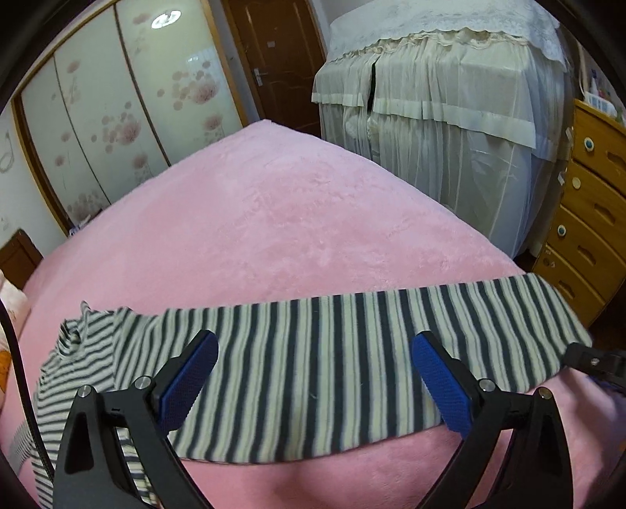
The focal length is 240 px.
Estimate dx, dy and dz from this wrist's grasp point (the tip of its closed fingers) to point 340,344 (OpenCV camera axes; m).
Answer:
(0.022, 0.025, 0.046)

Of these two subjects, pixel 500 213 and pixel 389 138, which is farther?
pixel 389 138

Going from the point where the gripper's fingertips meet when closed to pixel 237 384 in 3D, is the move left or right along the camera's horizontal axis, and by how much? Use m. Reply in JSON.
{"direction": "left", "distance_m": 0.058}

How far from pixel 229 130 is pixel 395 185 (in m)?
1.814

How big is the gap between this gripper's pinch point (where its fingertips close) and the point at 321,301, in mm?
78

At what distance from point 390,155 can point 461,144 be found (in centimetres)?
37.7

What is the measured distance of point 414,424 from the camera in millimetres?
120

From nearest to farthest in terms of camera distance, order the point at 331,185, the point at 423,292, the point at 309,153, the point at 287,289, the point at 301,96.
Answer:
1. the point at 423,292
2. the point at 287,289
3. the point at 331,185
4. the point at 309,153
5. the point at 301,96

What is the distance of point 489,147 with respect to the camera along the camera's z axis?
50.8 cm

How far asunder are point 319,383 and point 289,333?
0.051 m

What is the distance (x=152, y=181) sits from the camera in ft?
3.254

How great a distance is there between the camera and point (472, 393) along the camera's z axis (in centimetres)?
6.1

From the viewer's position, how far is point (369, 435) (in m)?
0.124

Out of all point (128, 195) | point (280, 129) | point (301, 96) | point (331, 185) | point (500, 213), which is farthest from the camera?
point (301, 96)

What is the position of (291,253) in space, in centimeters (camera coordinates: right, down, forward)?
(-2.2, -1.4, 26.7)

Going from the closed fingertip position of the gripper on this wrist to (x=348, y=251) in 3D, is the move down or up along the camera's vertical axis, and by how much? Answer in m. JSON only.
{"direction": "up", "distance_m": 0.049}

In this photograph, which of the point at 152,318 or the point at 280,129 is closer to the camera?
the point at 152,318

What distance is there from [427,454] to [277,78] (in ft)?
9.185

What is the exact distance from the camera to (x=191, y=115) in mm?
1446

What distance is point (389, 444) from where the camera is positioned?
117 millimetres

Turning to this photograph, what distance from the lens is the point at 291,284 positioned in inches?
9.24

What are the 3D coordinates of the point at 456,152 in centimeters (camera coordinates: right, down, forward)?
(49.8, -38.9, 65.7)

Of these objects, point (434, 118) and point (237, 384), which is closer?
point (237, 384)

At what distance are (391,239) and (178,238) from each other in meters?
0.356

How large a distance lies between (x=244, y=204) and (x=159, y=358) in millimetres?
280

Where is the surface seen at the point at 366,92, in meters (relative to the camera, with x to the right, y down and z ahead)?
(0.256, -0.812, 0.900)

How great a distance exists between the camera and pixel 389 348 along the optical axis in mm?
163
